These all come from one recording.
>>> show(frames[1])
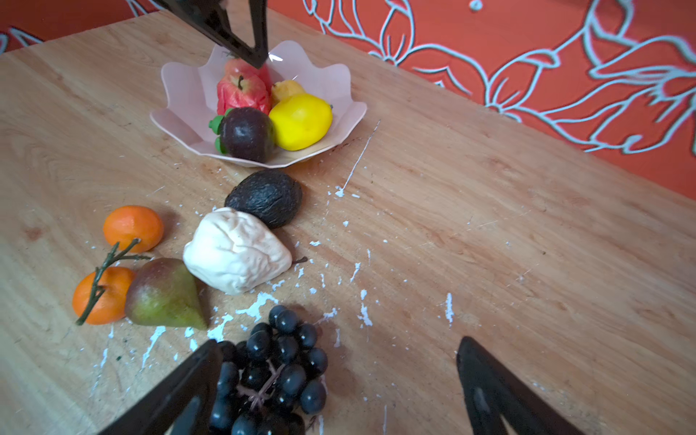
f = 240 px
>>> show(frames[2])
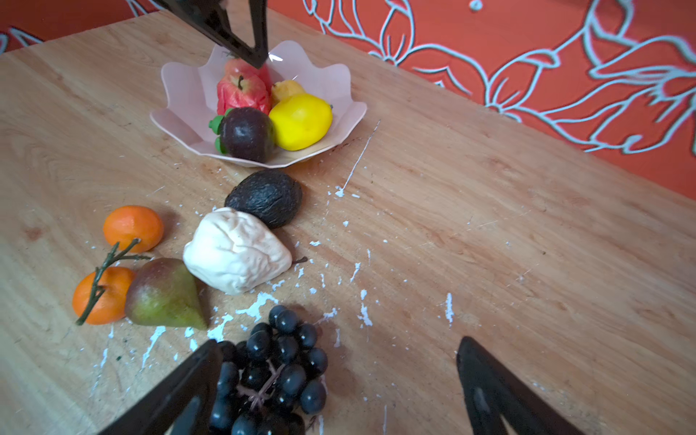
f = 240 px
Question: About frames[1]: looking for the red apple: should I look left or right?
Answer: left

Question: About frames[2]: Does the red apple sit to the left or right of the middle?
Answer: left

